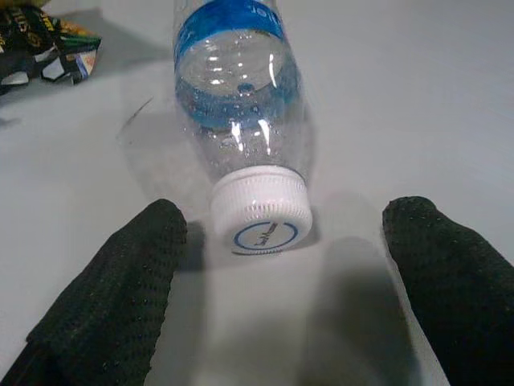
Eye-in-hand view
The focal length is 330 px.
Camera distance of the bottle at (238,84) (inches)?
4.6 inches

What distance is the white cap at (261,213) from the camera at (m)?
0.089 metres

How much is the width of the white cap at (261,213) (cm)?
2.8 centimetres

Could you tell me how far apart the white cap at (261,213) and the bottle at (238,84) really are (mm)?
55 millimetres

